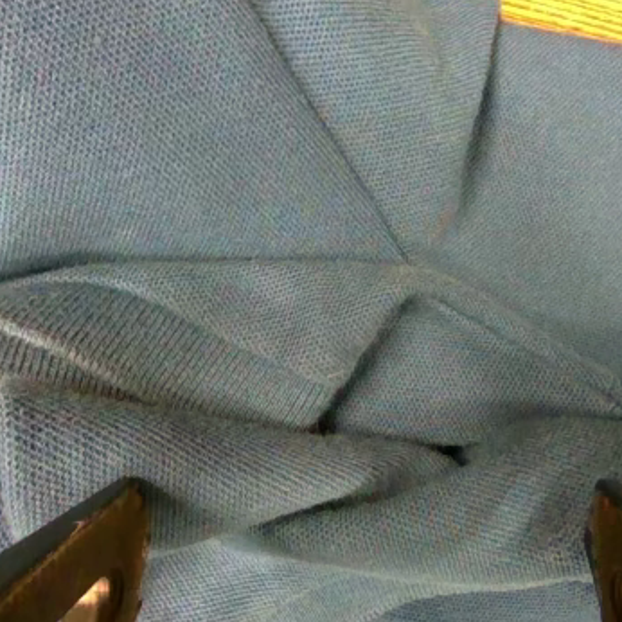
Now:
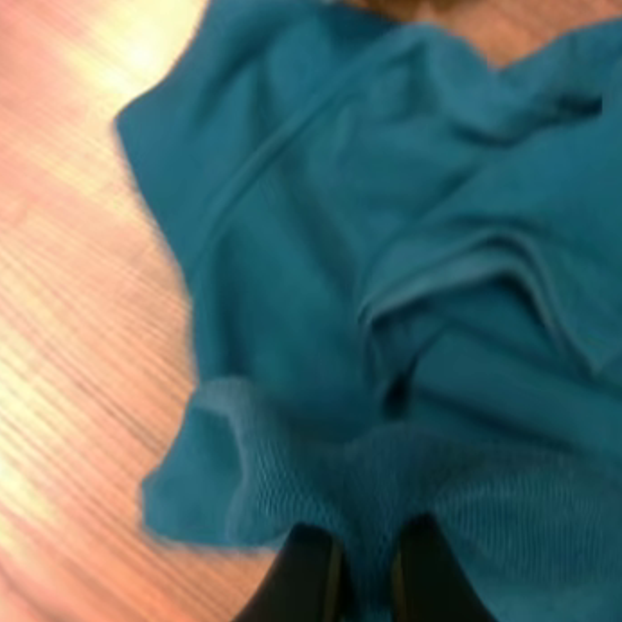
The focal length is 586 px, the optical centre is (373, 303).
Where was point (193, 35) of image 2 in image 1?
out of view
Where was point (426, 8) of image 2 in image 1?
out of view
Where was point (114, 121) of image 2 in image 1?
out of view
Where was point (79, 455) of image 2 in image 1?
out of view
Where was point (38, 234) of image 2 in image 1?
out of view
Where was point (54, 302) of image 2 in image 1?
out of view
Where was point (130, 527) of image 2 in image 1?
out of view
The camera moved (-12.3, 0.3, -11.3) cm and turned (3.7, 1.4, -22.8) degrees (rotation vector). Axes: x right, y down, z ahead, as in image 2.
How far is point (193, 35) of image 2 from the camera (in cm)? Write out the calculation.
Same point in image 1: out of view, so can't triangulate
Depth ≈ 25.3 cm
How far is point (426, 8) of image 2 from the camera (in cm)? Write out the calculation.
Same point in image 1: out of view, so can't triangulate
Depth ≈ 26.4 cm
